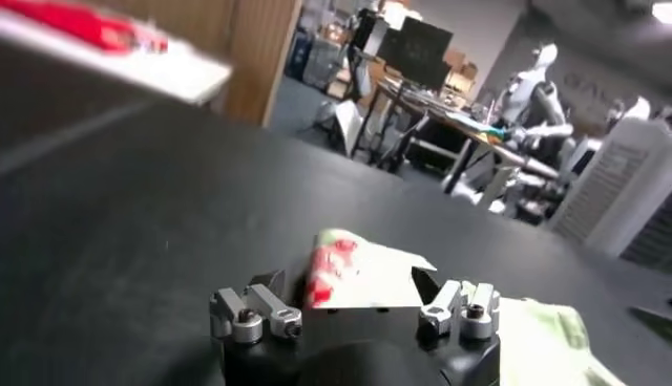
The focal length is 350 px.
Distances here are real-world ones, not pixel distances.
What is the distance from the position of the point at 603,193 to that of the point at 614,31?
21.130ft

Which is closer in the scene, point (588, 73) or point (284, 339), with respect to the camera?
point (284, 339)

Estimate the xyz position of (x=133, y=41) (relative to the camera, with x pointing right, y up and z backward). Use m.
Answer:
(-0.417, 0.314, -0.702)

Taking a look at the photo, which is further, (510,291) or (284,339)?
(510,291)

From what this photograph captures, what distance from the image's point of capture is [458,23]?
21.634 ft

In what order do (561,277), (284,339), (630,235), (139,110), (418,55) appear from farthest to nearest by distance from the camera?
(418,55) → (630,235) → (561,277) → (139,110) → (284,339)

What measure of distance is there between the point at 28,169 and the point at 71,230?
8.7cm

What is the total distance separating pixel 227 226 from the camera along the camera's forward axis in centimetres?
31.2

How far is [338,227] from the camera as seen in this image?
0.395 meters

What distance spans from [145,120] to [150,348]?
1.129 ft

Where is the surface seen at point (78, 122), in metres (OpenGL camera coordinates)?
(-0.280, 0.078, -0.371)

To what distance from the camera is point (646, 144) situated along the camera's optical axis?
1.223 metres

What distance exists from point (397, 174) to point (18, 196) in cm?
331.4

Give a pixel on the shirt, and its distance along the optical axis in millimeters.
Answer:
[362,278], 250 millimeters

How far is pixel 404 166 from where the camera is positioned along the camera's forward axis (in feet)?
12.472

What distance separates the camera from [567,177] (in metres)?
1.769

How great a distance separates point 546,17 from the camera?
19.965 feet

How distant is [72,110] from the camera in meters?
0.390
